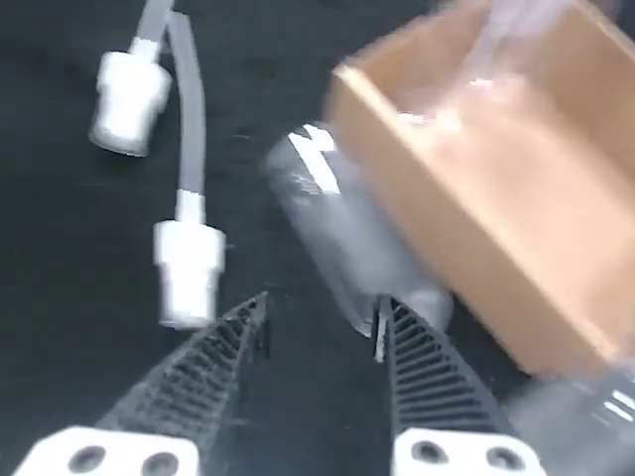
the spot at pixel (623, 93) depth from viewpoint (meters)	0.248
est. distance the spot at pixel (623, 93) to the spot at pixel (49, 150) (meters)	0.295
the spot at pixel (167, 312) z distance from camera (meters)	0.185
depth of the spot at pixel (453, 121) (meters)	0.247
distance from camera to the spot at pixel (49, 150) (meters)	0.200
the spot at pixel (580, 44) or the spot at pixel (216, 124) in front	spot at pixel (216, 124)
